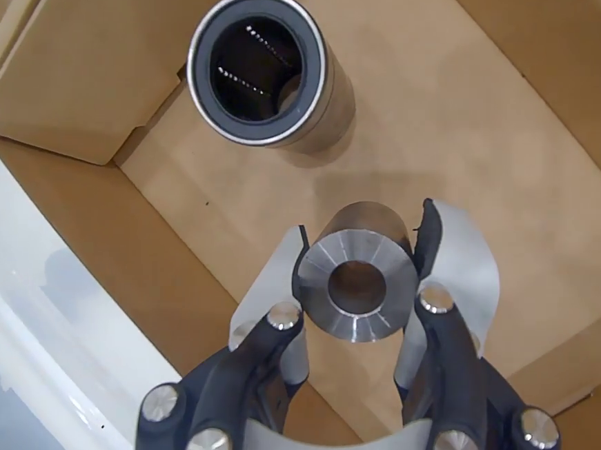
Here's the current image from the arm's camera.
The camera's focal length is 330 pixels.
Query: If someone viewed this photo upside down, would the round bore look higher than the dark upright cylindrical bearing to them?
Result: yes
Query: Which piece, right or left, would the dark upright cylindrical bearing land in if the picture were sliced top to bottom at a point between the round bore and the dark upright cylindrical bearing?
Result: left
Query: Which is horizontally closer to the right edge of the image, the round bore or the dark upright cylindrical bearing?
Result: the round bore
